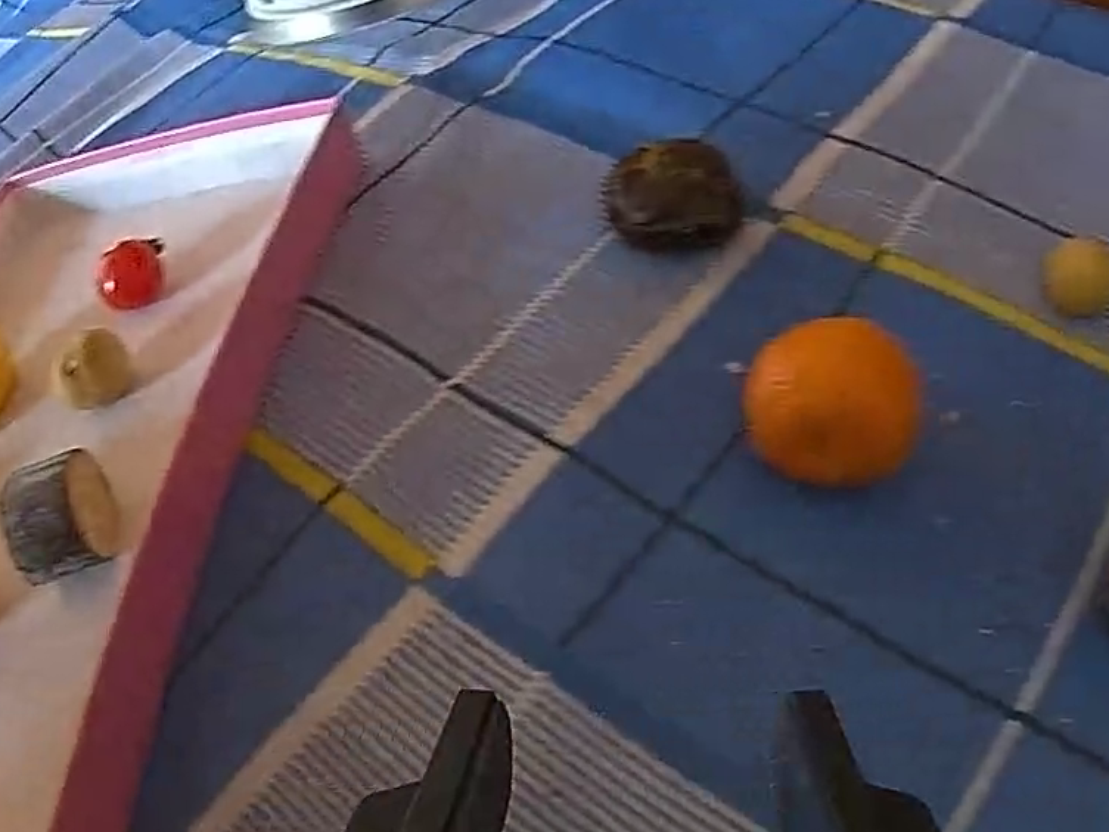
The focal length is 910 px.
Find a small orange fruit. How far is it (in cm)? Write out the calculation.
Location: (835, 391)
Opposite edges: (744, 401), (922, 401)
Span in the image = 922 - 744 = 178 px
True span ≈ 4.1 cm
Depth = focal length * true span / span in the image = 910 * 4.1 / 178 = 21.0 cm
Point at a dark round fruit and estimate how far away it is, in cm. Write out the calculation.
Location: (671, 191)
Opposite edges: (603, 194), (741, 194)
Span in the image = 741 - 603 = 138 px
True span ≈ 4.1 cm
Depth = focal length * true span / span in the image = 910 * 4.1 / 138 = 27.0 cm
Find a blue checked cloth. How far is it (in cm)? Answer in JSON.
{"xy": [556, 471], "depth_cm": 23.0}
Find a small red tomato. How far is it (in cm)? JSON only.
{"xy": [130, 278], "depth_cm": 27.3}
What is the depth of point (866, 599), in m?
0.20
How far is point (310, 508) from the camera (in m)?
0.23
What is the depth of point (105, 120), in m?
0.39
